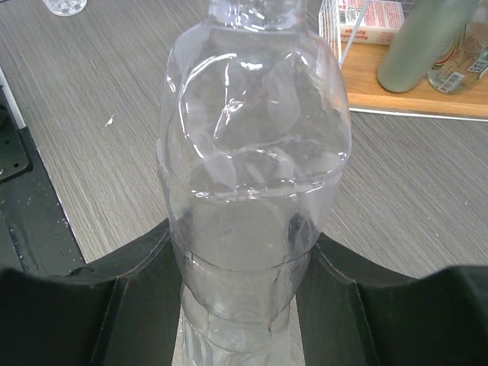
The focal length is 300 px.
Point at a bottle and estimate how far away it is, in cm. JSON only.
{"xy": [435, 22], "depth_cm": 33.0}
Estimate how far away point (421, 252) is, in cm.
35.4
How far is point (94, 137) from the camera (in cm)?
40.3
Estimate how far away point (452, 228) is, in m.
0.367
